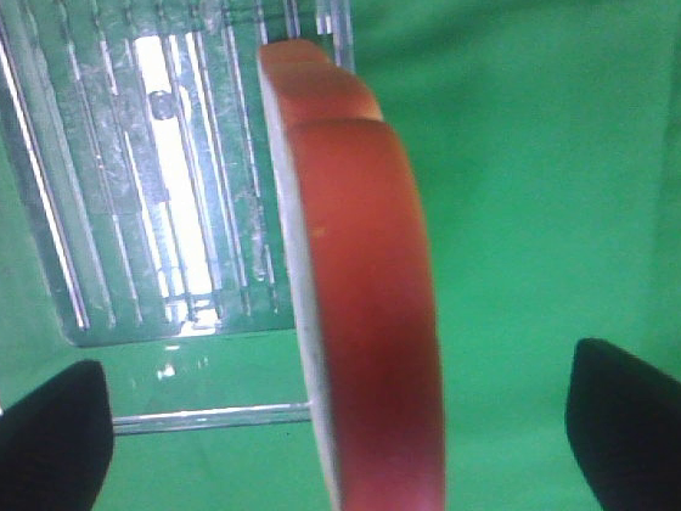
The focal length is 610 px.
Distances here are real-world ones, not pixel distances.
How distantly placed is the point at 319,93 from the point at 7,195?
0.531ft

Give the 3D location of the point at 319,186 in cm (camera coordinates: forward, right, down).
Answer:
(9.4, -0.3, -1.1)

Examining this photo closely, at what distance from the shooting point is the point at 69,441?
10.3 cm

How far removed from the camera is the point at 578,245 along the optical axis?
23.8cm

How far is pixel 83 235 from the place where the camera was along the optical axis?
231 mm

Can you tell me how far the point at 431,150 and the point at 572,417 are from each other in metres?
0.12

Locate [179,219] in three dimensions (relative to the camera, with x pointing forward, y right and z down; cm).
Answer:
(22.9, -6.1, -1.4)

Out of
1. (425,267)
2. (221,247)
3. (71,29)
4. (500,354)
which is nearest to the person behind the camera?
(425,267)

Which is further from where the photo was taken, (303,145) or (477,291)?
(477,291)

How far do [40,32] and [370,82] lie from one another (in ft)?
0.37

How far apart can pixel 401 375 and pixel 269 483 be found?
208mm

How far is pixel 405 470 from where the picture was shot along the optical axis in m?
0.10

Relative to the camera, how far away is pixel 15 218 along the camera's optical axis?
228 mm

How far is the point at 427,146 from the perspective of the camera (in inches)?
8.76

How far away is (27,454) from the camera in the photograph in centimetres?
9.1

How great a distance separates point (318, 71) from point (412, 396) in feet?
0.24

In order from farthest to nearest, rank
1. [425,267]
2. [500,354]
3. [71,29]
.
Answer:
[500,354]
[71,29]
[425,267]

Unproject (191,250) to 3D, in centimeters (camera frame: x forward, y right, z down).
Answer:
(23.4, -5.8, -0.2)

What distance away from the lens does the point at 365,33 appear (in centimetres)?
20.8

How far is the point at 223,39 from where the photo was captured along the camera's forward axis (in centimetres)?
20.7

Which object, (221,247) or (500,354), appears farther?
(500,354)

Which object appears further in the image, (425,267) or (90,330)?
(90,330)

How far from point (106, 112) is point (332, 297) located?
6.25 inches
